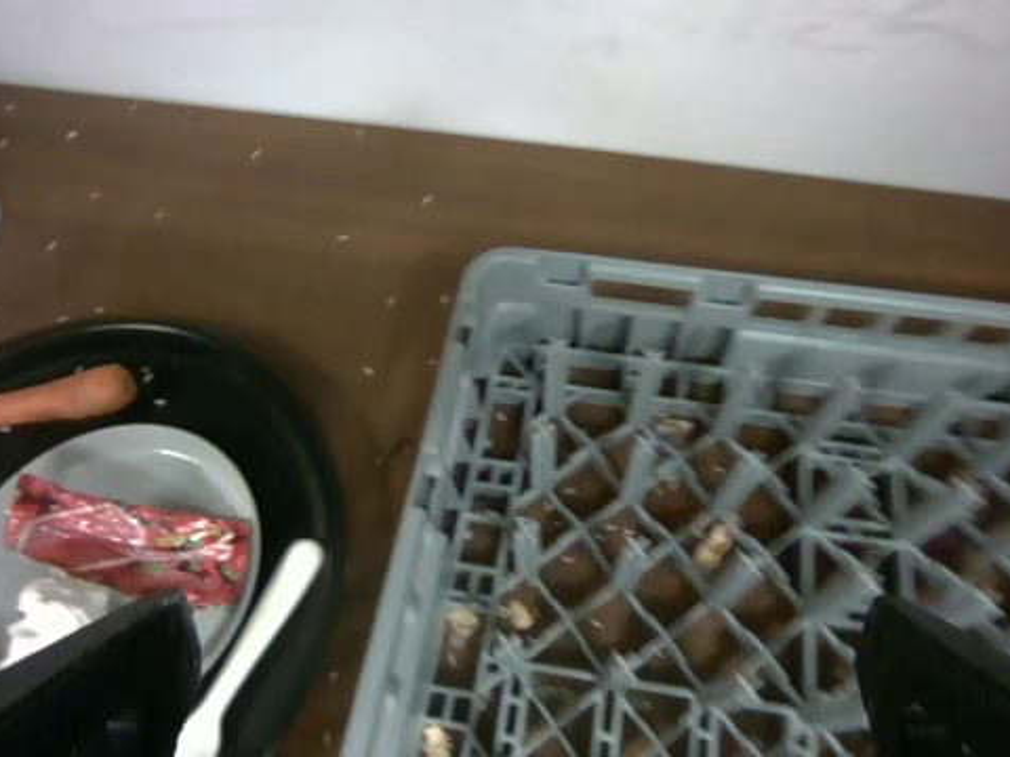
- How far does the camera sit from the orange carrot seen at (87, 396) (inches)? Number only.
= 17.6
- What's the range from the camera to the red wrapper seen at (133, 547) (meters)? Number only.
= 0.397
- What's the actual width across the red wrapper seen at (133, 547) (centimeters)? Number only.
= 4.8
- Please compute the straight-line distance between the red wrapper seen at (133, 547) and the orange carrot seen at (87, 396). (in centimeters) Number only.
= 11.7
